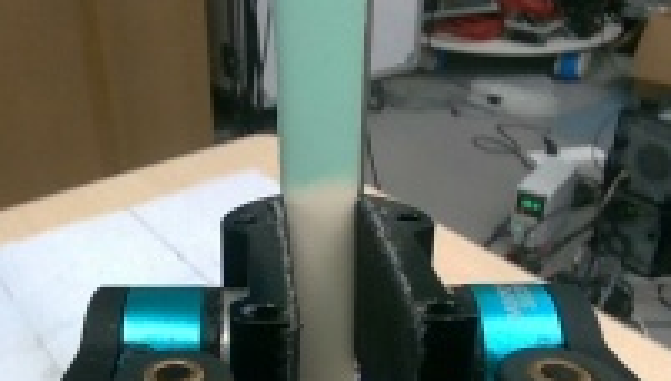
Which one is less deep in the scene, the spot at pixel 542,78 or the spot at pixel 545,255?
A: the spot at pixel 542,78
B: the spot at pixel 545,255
B: the spot at pixel 545,255
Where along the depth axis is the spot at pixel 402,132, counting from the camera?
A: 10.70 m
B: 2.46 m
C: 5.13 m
B: 2.46 m
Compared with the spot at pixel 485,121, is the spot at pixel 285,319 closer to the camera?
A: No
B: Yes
B: Yes
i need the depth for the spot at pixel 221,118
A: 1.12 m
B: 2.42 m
B: 2.42 m
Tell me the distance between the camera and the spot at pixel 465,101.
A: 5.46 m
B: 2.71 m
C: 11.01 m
B: 2.71 m
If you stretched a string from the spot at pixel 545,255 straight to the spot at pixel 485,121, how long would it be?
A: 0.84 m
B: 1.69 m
A: 0.84 m
